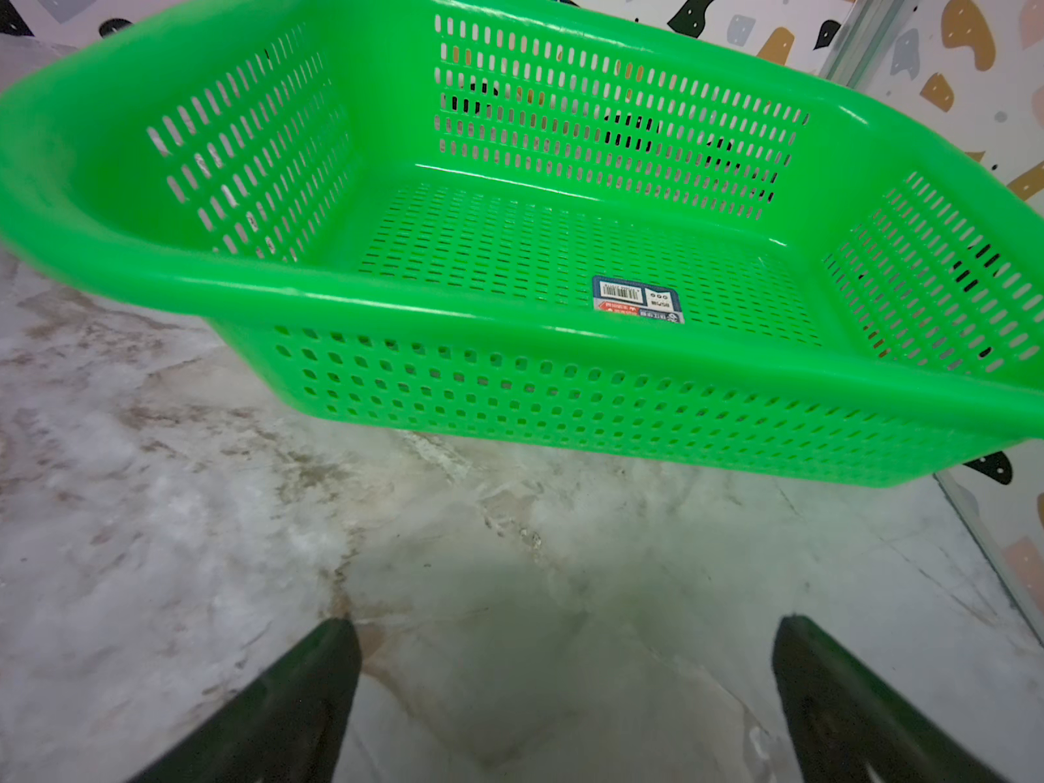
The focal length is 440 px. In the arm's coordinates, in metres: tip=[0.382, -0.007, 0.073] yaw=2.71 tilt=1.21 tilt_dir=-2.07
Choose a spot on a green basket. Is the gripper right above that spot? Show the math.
Green basket: at (380, 183)
Spot straight below the gripper: (537, 694)
Gap right in the image: about -0.116 m
Gap up in the image: about 0.250 m
Image right, in the arm's axes = (cos(yaw), sin(yaw)) = (cos(2.71), sin(2.71)) = (-0.908, 0.418)
Image up, in the arm's axes = (-sin(yaw), cos(yaw)) = (-0.418, -0.908)
Move = gap right * image right + gap up * image up = -0.116 * (-0.908, 0.418) + 0.250 * (-0.418, -0.908) = (0.001, -0.275) m
Goal = tip + move = (0.382, -0.007) + (0.001, -0.275) = (0.383, -0.282) m
Distance to move = sqrt(0.001^2 + (-0.275)^2) = 0.275 m
Lined up (within 0.02 m)? 0.275 >= 0.02, so no
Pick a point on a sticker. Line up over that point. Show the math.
Sticker: at (628, 297)
Spot straight below the gripper: (537, 694)
Gap right in the image: about 0.043 m
Gap up in the image: about 0.188 m
Image right, in the arm's axes = (cos(yaw), sin(yaw)) = (cos(2.71), sin(2.71)) = (-0.908, 0.418)
Image up, in the arm's axes = (-sin(yaw), cos(yaw)) = (-0.418, -0.908)
Move = gap right * image right + gap up * image up = 0.043 * (-0.908, 0.418) + 0.188 * (-0.418, -0.908) = (-0.118, -0.153) m
Goal = tip + move = (0.382, -0.007) + (-0.118, -0.153) = (0.264, -0.160) m
Distance to move = sqrt((-0.118)^2 + (-0.153)^2) = 0.193 m
Already lined up (within 0.02 m)? 0.193 >= 0.02, so no
